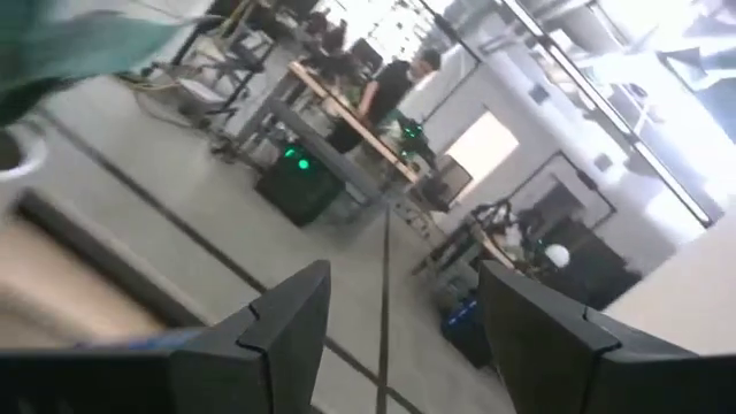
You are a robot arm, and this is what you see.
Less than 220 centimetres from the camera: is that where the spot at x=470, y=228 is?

No.

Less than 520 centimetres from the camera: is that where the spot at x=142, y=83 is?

Yes.

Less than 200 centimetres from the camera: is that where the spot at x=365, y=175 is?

No.

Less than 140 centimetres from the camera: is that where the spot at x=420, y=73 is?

No.

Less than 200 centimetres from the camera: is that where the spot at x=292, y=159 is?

No.

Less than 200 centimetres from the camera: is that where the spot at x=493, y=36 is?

No.

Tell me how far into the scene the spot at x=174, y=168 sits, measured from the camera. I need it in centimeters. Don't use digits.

Two hundred twenty-five centimetres.

